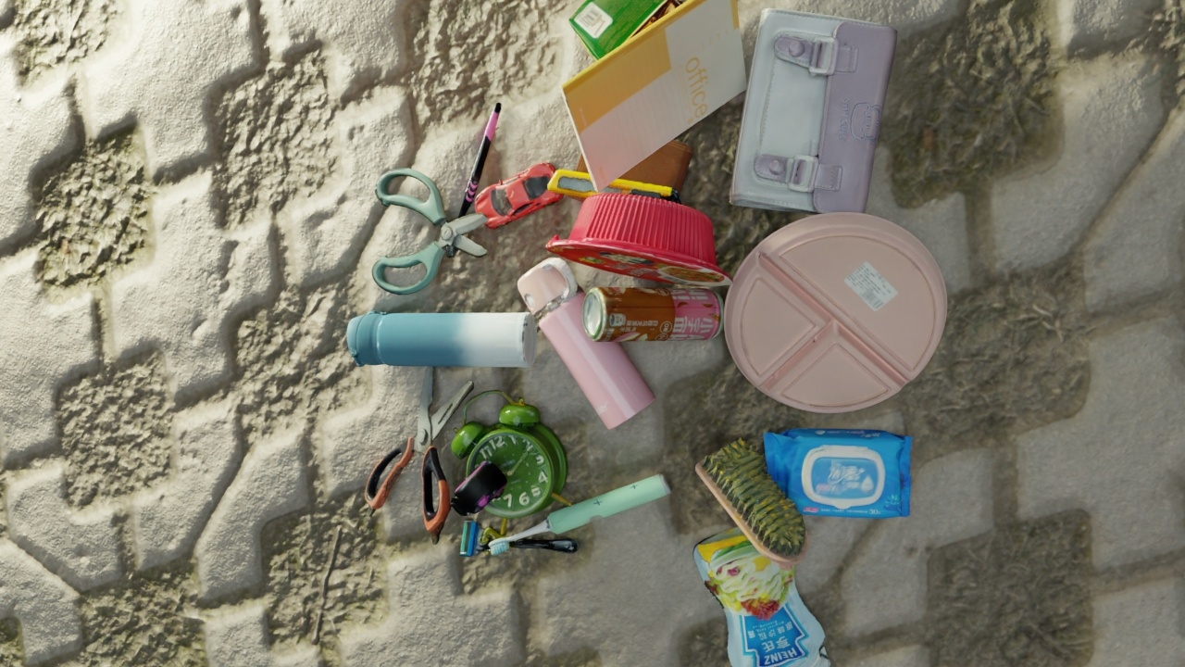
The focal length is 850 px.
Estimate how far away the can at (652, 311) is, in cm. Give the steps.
Edges: (582, 314), (722, 314)
True span across the view ≈ 15.1 cm
Apparent span = 722 - 582 = 140 px
Depth = focal length * true span / apparent span = 850 * 15.1 / 140 = 91.7 cm
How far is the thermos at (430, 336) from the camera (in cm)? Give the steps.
Edges: (345, 339), (536, 339)
True span across the view ≈ 22.2 cm
Apparent span = 536 - 345 = 191 px
Depth = focal length * true span / apparent span = 850 * 22.2 / 191 = 98.8 cm
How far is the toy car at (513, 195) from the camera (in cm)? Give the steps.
Edges: (474, 208), (554, 172)
True span across the view ≈ 10.1 cm
Apparent span = sqrt((554 - 474)^2 + (208 - 172)^2) = 88 px
Depth = focal length * true span / apparent span = 850 * 10.1 / 88 = 97.6 cm
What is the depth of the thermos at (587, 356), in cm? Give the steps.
Edges: (533, 266), (632, 416)
True span across the view ≈ 20.1 cm
Apparent span = sqrt((632 - 533)^2 + (416 - 266)^2) = 180 px
Depth = focal length * true span / apparent span = 850 * 20.1 / 180 = 94.9 cm
